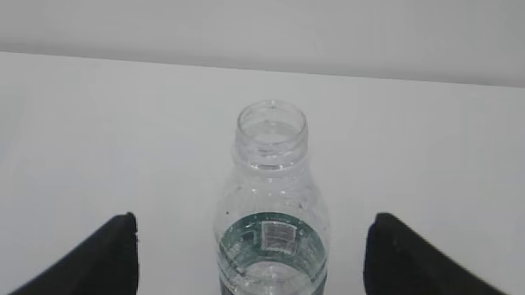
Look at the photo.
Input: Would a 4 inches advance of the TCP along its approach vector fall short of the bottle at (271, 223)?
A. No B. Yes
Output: A
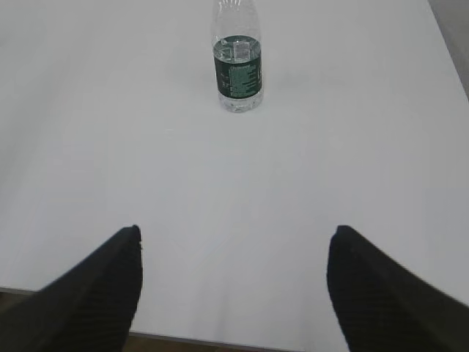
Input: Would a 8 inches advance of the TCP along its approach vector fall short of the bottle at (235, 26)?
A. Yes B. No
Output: A
